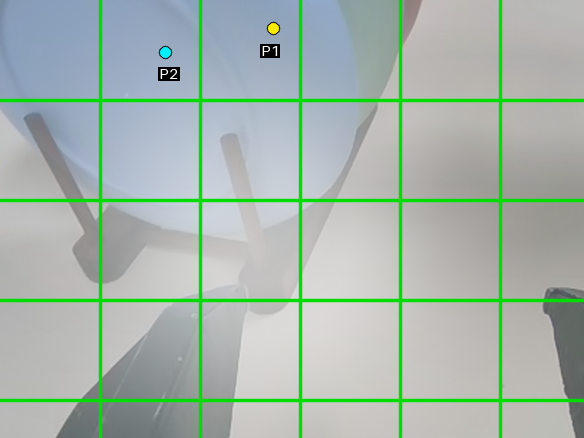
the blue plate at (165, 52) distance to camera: 21.0 centimeters
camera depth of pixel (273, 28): 19.6 centimeters
